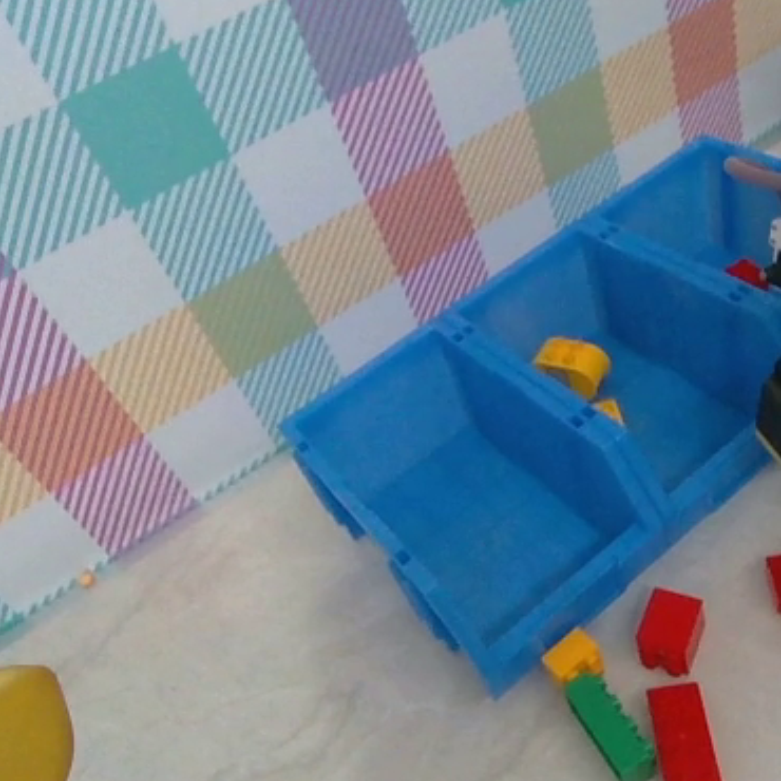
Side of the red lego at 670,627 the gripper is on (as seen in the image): left
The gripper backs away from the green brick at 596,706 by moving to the left.
